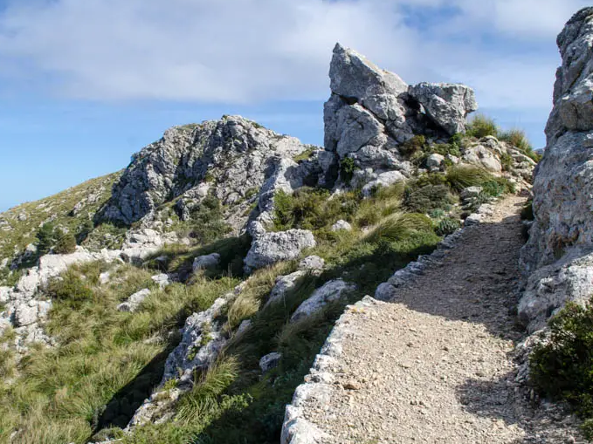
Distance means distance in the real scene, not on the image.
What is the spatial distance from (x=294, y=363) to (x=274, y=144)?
3213cm

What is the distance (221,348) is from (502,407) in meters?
5.61

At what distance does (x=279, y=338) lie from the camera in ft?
27.0

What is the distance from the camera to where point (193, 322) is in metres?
10.6

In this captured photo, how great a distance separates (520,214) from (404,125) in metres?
7.53

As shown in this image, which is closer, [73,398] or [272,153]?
[73,398]

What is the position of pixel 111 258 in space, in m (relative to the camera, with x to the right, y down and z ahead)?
(-8.64, 1.71, 18.77)

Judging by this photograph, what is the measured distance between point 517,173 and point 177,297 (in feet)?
46.4

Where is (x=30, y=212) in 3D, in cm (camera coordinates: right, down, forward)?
(-4390, -160, 6533)

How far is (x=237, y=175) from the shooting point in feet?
112

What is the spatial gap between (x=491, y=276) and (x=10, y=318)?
47.5 feet

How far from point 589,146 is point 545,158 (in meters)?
1.26

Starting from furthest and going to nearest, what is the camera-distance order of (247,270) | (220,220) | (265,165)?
(265,165) > (220,220) > (247,270)

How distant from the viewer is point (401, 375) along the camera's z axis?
5244mm

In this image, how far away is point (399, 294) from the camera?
8150 millimetres

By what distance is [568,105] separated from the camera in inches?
321

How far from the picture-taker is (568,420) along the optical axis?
13.2 ft

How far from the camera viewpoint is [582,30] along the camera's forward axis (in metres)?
11.5

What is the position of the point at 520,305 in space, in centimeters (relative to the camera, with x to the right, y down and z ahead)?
(322, 121, 630)

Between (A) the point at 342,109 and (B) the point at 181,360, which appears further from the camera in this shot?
(A) the point at 342,109

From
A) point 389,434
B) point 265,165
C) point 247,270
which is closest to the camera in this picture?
point 389,434

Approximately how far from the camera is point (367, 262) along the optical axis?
1054cm

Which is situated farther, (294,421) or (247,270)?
(247,270)
